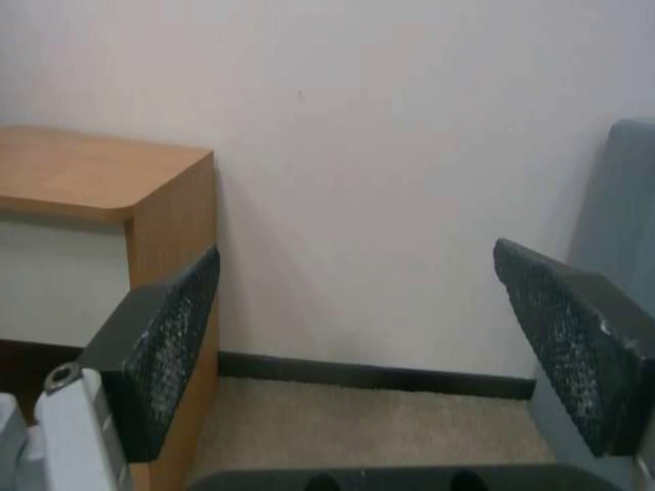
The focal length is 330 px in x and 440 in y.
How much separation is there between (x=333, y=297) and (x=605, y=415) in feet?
2.460

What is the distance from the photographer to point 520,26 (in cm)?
65.6

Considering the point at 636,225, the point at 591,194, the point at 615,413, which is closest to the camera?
the point at 615,413

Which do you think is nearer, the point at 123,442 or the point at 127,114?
the point at 123,442

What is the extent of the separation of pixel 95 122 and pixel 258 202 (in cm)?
35.5

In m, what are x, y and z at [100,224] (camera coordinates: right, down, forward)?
(-0.282, -0.020, 0.409)

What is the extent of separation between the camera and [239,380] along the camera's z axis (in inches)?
33.96

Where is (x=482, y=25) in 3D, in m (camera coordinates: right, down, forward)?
(0.309, -0.329, 0.655)

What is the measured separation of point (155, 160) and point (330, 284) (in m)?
0.426

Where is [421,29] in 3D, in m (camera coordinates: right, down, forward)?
(0.187, -0.322, 0.655)

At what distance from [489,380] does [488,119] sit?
523mm

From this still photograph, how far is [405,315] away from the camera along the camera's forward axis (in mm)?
843

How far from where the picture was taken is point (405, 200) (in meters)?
0.755

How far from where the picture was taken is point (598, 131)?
2.367 feet

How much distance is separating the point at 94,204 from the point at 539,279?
1.514ft

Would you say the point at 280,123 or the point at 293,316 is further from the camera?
the point at 293,316

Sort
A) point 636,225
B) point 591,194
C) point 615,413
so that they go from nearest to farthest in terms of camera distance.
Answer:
point 615,413
point 636,225
point 591,194

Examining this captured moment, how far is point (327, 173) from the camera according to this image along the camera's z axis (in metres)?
0.732

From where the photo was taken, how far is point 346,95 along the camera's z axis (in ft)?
2.252

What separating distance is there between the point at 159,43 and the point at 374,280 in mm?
598

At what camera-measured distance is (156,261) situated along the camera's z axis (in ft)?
1.579

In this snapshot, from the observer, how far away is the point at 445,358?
88.5 cm

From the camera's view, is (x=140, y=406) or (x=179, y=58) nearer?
(x=140, y=406)
